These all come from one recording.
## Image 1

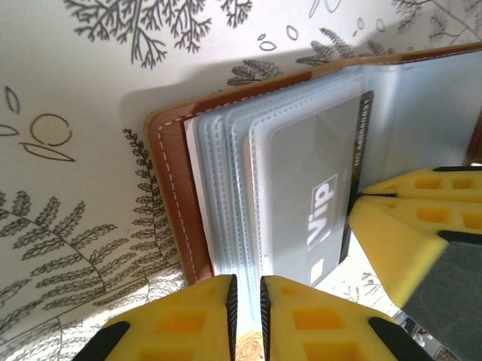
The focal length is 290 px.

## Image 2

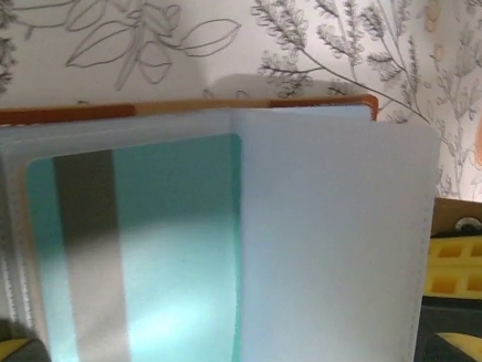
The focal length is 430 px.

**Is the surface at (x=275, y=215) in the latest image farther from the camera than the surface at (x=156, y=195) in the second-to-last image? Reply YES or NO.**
YES

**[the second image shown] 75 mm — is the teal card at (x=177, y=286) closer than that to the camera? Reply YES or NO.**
NO

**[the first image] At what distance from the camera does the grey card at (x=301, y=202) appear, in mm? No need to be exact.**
100

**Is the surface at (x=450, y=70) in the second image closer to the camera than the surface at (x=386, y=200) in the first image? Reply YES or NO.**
NO

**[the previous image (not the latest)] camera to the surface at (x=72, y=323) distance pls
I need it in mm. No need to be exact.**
84

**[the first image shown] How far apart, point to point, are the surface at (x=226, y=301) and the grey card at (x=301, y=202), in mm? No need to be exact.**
43

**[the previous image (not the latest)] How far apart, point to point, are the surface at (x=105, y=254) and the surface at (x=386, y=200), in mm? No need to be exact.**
103

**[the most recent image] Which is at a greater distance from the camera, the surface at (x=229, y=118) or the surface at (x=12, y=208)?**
surface at (x=229, y=118)

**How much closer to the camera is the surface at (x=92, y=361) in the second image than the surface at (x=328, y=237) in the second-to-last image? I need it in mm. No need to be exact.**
25

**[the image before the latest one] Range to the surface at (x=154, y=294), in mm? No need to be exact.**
99

